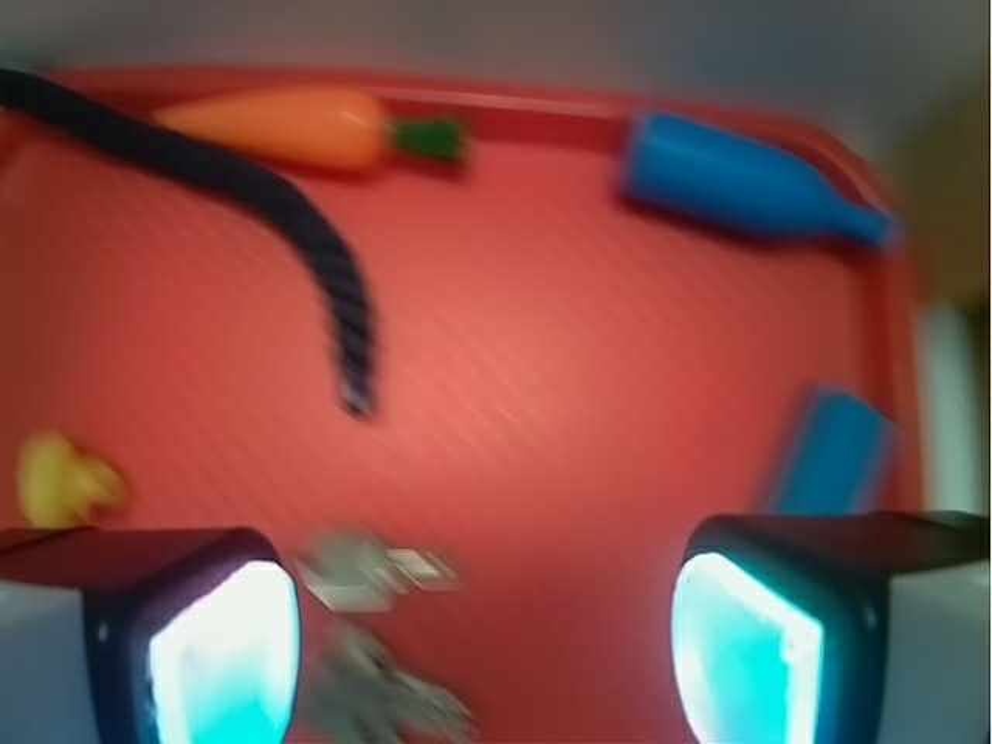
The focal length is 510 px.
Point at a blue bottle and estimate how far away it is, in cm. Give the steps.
Pixel: (693, 169)
Endpoints: (749, 233), (776, 147)
Span in pixels = sqrt((776 - 749)^2 + (233 - 147)^2) = 90 px
Actual span: about 3.5 cm
Depth = focal length * actual span / span in pixels = 510 * 3.5 / 90 = 19.8 cm
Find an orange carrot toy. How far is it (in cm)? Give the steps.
Pixel: (329, 127)
Endpoints: (303, 163), (314, 87)
Span in pixels = sqrt((314 - 303)^2 + (163 - 87)^2) = 77 px
Actual span: about 3.1 cm
Depth = focal length * actual span / span in pixels = 510 * 3.1 / 77 = 20.5 cm
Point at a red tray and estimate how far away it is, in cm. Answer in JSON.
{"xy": [600, 365], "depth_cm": 20.4}
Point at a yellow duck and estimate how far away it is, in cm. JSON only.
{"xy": [59, 481], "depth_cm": 17.5}
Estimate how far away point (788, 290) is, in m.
0.212
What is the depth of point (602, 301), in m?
0.208
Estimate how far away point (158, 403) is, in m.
0.196
